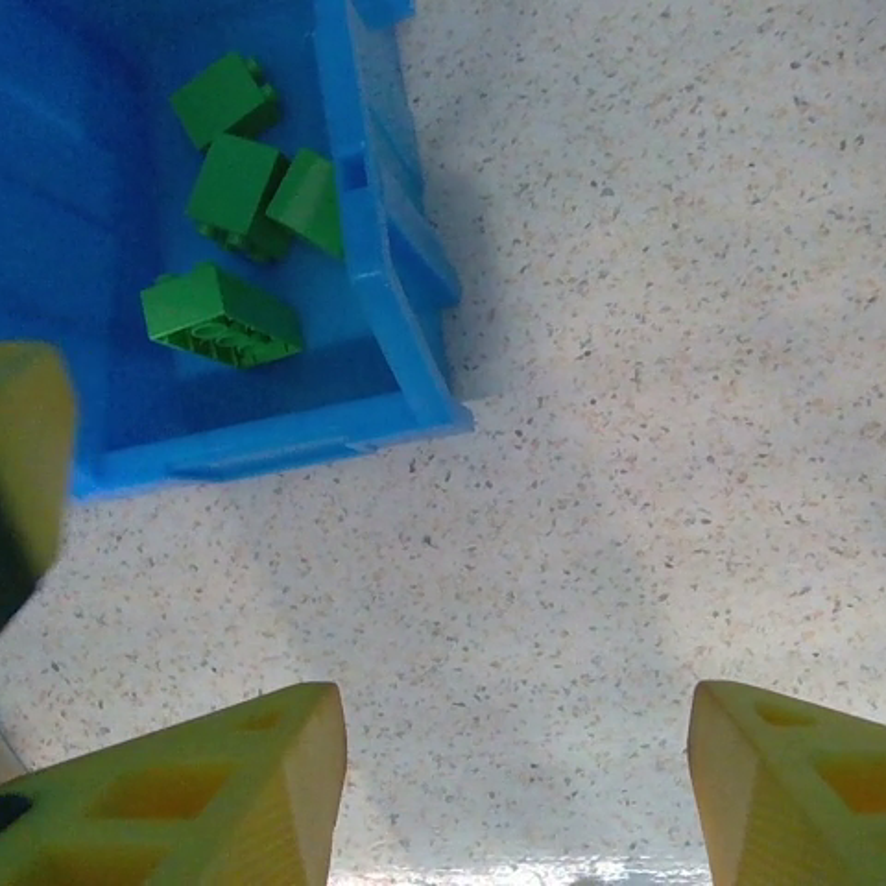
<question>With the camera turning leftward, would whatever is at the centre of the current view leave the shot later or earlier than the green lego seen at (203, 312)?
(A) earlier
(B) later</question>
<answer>(A) earlier</answer>
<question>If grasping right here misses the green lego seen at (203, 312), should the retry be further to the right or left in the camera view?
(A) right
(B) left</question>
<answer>(B) left</answer>
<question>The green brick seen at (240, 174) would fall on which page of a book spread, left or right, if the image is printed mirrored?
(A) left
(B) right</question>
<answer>(B) right</answer>
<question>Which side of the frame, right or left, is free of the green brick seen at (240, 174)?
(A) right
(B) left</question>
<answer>(A) right</answer>
